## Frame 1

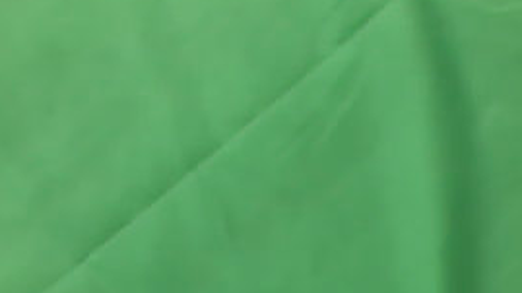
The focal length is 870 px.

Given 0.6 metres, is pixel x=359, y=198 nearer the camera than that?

Yes

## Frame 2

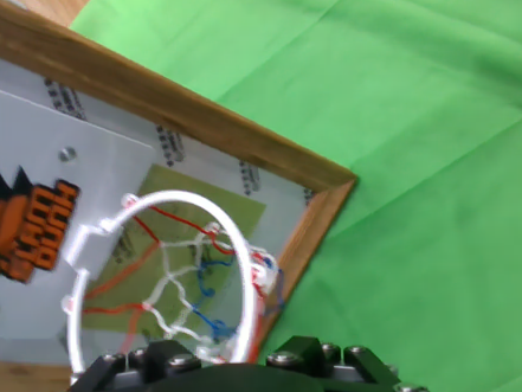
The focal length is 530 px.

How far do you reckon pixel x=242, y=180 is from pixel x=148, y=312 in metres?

0.126 metres

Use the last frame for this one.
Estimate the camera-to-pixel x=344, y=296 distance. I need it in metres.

0.499 metres

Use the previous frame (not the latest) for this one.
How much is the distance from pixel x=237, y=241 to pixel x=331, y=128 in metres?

0.072 metres

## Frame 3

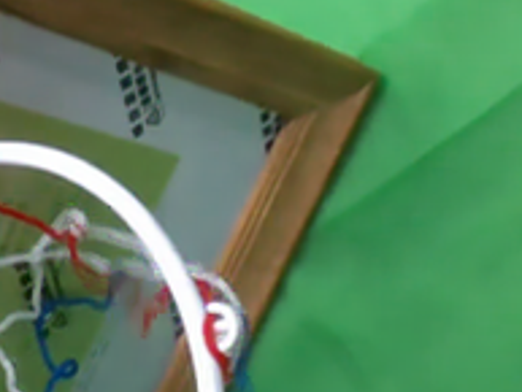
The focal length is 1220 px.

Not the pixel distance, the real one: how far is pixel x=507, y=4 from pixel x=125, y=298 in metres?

0.186 metres

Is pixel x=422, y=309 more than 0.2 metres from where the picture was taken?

Yes

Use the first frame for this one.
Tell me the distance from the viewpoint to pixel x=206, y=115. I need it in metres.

0.431 metres

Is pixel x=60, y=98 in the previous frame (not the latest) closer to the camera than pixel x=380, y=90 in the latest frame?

Yes

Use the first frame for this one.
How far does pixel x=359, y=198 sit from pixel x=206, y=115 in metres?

0.085 metres

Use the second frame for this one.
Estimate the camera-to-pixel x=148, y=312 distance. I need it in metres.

0.413 metres

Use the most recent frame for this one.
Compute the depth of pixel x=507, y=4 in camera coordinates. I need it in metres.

0.494 metres

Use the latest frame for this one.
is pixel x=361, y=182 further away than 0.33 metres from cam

Yes

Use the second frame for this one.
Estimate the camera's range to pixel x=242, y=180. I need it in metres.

0.429 metres

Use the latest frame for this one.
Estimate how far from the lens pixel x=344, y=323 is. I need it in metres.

0.512 metres

